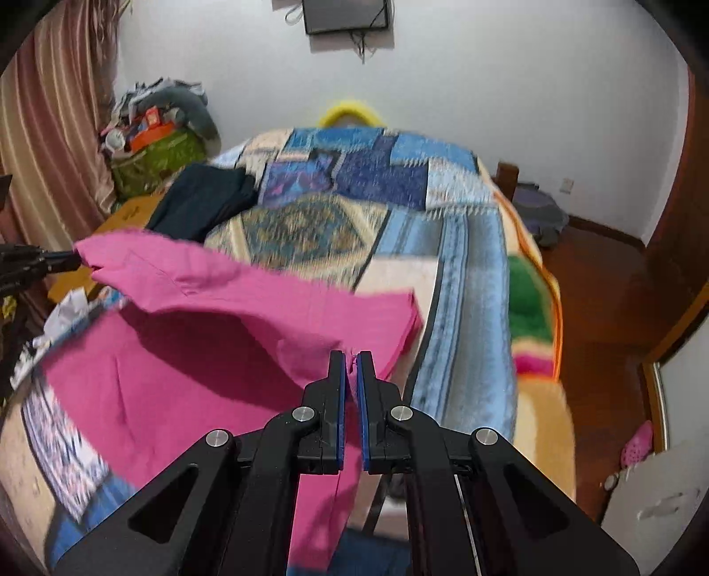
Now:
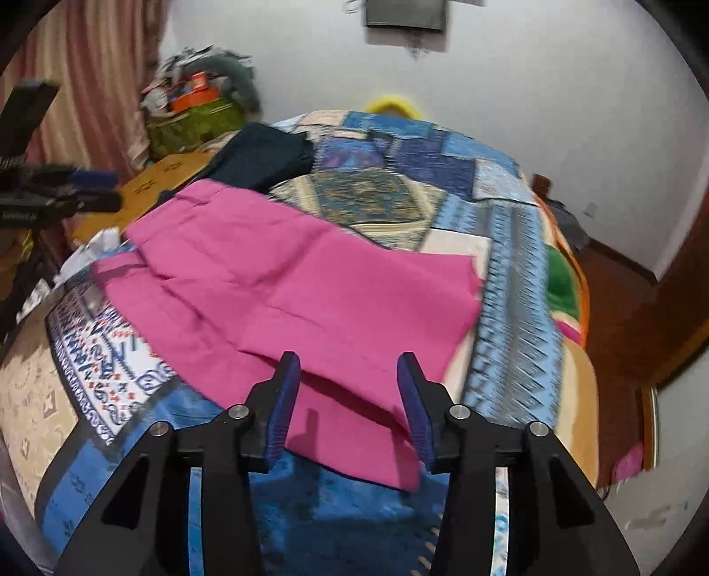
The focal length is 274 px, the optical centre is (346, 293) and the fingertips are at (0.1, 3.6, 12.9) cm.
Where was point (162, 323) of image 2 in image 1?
[97, 420]
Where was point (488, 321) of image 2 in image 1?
[430, 373]
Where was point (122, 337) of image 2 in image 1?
[71, 433]
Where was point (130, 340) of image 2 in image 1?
[77, 435]
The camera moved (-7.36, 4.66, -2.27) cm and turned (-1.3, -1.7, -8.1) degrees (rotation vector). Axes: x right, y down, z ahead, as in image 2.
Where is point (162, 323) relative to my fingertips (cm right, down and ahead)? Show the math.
In image 1: (97, 420)
Lens distortion: too large to triangulate
Depth by eye ≈ 15.8 cm
Right of the camera ≈ -12.7 cm
Down from the camera ≈ 2.1 cm
From the fingertips = (right, down, depth) - fingertips = (-12.7, 2.1, 15.8) - (0.1, 3.6, 12.9) = (-12.8, -1.5, 2.9) cm
Between the fingers? no
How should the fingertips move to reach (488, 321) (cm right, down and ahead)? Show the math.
In image 1: (430, 373)
Lens distortion: too large to triangulate
Depth by eye ≈ 23.1 cm
Right of the camera ≈ 13.3 cm
Down from the camera ≈ 2.6 cm
From the fingertips = (right, down, depth) - fingertips = (13.3, 2.6, 23.1) - (0.1, 3.6, 12.9) = (13.2, -1.0, 10.2) cm
Between the fingers? no
